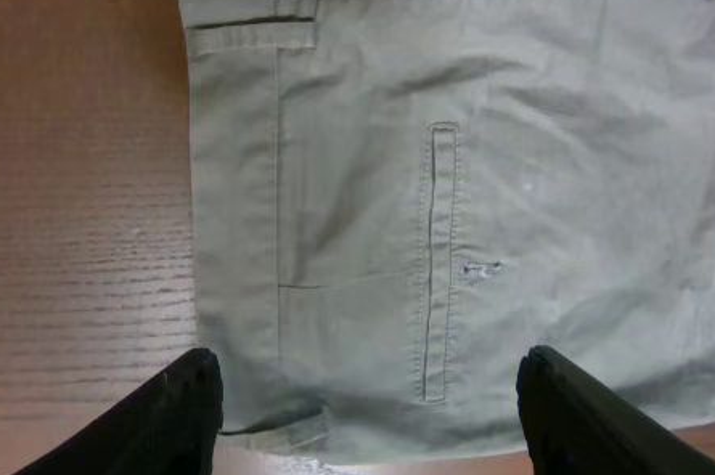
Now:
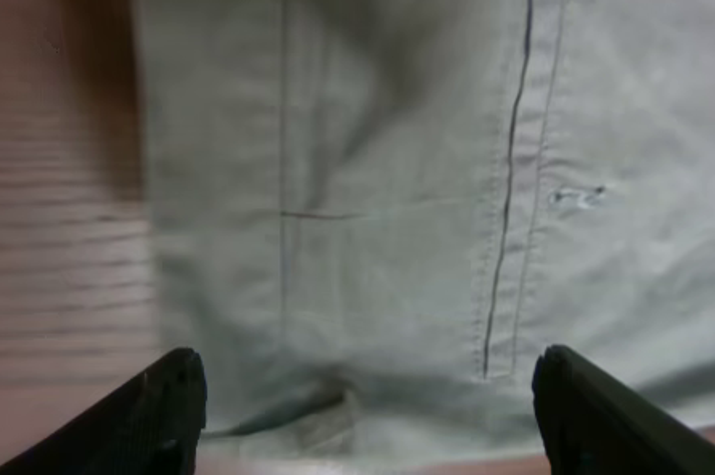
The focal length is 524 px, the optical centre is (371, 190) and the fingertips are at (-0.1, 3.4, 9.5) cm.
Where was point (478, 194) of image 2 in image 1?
[408, 270]
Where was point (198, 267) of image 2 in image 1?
[225, 320]
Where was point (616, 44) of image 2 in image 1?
[495, 170]
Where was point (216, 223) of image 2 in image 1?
[236, 292]
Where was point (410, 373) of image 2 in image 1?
[368, 395]
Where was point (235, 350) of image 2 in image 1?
[248, 376]
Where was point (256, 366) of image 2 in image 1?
[262, 387]
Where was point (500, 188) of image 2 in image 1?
[424, 265]
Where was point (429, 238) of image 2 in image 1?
[376, 300]
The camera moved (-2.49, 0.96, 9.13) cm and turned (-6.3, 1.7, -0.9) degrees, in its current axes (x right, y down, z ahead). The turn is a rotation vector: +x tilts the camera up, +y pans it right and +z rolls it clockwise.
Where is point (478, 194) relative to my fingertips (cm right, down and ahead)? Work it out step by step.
Same point in image 1: (408, 270)
Lens distortion: small
With the camera's turn undone = (408, 270) rotated by (6.3, -1.7, 0.9) degrees = (391, 212)
Parallax in x = 391 - 478 = -87 px
Pixels from centre = 391 - 371 = 20 px
Depth = (focal length * move right - pixels from centre * move ahead) / parallax = (524 * (-2.49) - 20 * 9.13) / (-87) = (-1304.76 - 182.6) / (-87) = -1487.36 / (-87) = 17.1 cm
Right of the camera = (x - centre x) * depth / focal length = (478 - 371) * 17.1 / 524 = 3.5 cm
Down from the camera = (y - centre y) * depth / focal length = (194 - 190) * 17.1 / 524 = 0.1 cm
Offset = (right, down, depth) - fingertips = (3.5, 0.1, 17.1) - (-0.1, 3.4, 9.5) = (3.6, -3.3, 7.6) cm
Between the fingers? no
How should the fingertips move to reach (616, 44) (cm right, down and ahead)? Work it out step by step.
Same point in image 1: (495, 170)
Lens distortion: small
With the camera's turn undone = (495, 170) rotated by (6.3, -1.7, 0.9) degrees = (481, 114)
Parallax in x = 481 - 616 = -135 px
Pixels from centre = 481 - 371 = 110 px
Depth = (focal length * move right - pixels from centre * move ahead) / parallax = (524 * (-2.49) - 110 * 9.13) / (-135) = (-1304.76 - 1004.3) / (-135) = -2309.06 / (-135) = 17.1 cm
Right of the camera = (x - centre x) * depth / focal length = (616 - 371) * 17.1 / 524 = 8.0 cm
Down from the camera = (y - centre y) * depth / focal length = (44 - 190) * 17.1 / 524 = -4.8 cm
Offset = (right, down, depth) - fingertips = (8.0, -4.8, 17.1) - (-0.1, 3.4, 9.5) = (8.1, -8.2, 7.6) cm
Between the fingers? no
